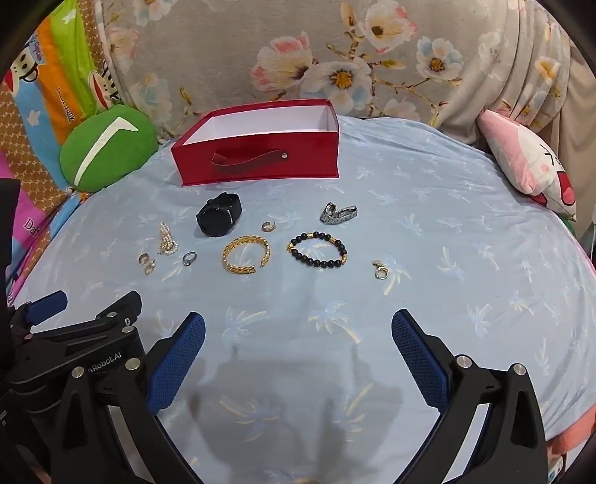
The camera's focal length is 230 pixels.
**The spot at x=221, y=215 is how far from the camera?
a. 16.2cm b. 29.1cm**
b

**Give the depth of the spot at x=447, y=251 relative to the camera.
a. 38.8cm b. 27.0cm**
b

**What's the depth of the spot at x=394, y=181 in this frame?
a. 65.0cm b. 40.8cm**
b

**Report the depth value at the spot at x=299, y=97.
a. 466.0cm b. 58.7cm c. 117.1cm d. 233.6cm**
b

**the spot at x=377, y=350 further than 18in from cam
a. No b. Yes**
a

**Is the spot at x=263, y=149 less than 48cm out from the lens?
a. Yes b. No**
a

